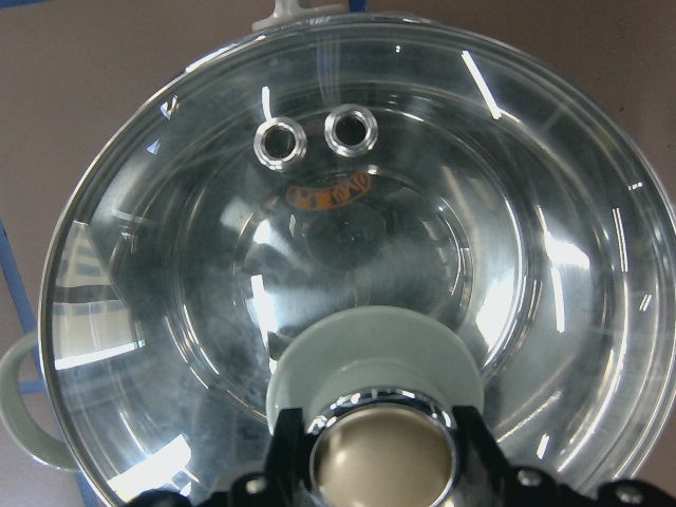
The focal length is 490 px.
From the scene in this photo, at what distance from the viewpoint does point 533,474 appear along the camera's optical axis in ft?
0.367

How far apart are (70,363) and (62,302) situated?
0.081 feet

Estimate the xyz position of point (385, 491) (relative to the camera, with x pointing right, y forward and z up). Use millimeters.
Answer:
(11, 132, -65)

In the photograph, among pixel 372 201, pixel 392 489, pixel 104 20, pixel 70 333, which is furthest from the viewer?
pixel 104 20

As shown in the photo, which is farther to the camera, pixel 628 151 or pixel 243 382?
pixel 243 382

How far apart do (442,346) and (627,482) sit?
69mm

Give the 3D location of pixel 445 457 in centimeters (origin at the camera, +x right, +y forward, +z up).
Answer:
(2.8, 13.4, -5.7)

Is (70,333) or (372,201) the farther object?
(372,201)

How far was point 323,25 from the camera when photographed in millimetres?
171

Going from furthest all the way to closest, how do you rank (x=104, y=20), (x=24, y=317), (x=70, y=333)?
(x=24, y=317)
(x=104, y=20)
(x=70, y=333)

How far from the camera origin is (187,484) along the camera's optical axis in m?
0.212

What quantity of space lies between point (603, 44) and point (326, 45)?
193 mm

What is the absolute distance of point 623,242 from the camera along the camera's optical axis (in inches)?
7.47

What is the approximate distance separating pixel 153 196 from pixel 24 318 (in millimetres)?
194

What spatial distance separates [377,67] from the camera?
0.608ft

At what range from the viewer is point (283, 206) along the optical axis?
0.230 meters

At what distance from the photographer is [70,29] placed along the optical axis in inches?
10.67

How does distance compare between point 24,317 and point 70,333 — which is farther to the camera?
point 24,317

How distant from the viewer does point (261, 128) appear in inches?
7.99

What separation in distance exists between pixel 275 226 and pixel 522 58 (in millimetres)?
127

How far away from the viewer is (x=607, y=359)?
0.202 metres

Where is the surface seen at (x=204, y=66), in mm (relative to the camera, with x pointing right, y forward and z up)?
(-49, 171, 65)

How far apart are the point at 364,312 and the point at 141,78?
0.678 feet
